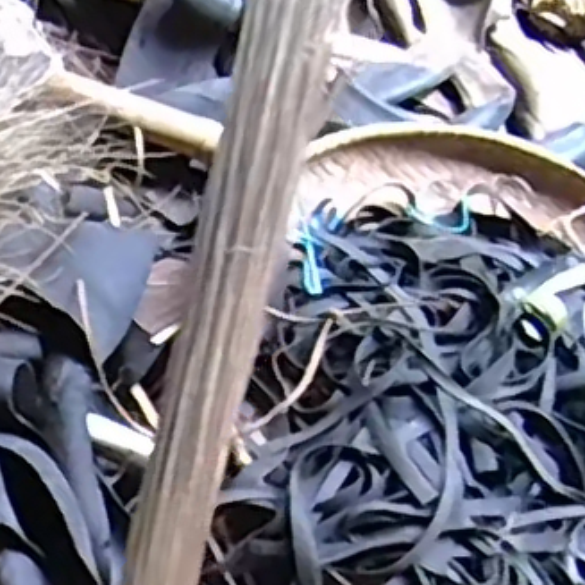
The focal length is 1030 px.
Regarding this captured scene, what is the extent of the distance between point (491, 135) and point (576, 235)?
0.140 m

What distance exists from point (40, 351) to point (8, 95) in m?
0.227

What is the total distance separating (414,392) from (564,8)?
69.5 cm

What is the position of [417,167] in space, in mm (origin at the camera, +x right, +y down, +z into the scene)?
(134, -136, 1114)

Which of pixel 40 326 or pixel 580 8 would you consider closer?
pixel 40 326

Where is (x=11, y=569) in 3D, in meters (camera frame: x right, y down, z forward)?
(-0.199, 0.196, 0.732)

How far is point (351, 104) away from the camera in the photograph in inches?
44.15

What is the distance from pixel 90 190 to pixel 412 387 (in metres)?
0.389

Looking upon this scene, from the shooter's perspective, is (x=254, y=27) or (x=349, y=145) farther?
(x=349, y=145)

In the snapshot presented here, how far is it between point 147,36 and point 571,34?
590mm

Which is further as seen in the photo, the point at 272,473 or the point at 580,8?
the point at 580,8

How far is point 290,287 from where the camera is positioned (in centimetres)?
98.3

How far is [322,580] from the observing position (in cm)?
84.7

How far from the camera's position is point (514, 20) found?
134.7cm

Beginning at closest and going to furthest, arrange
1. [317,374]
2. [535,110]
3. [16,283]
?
[16,283]
[317,374]
[535,110]

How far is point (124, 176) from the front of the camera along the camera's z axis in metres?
1.080

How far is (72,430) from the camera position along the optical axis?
0.856 meters

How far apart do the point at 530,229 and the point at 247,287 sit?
658mm

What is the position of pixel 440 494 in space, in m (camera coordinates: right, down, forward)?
(0.122, 0.166, 0.875)

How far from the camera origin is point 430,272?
1.012 meters

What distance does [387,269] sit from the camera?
101.1 centimetres

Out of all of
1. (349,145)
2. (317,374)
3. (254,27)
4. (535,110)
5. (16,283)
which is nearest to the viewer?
(254,27)

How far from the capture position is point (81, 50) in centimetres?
118.0
